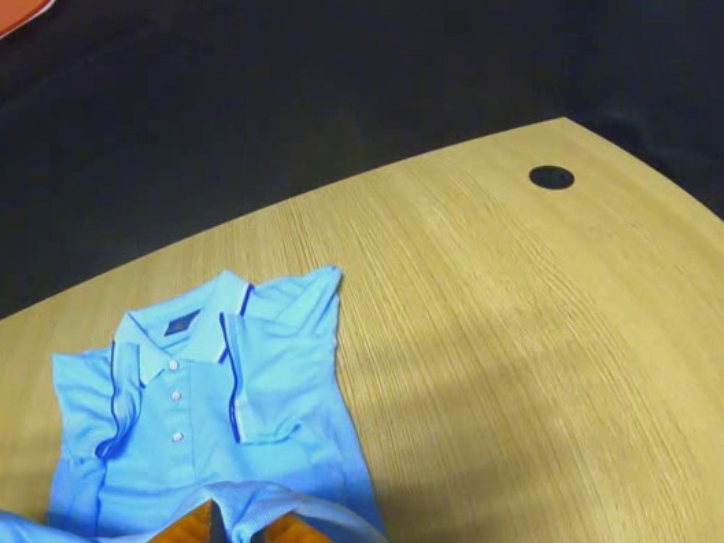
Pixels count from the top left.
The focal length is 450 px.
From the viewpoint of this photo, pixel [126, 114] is 38.9 cm away.
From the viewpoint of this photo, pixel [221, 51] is 37.4 cm away.
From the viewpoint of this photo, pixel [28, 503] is 26.1 cm away.
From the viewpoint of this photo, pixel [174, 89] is 39.0 cm away.
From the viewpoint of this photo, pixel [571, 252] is 38.4 cm away.
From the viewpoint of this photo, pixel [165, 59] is 35.9 cm away.
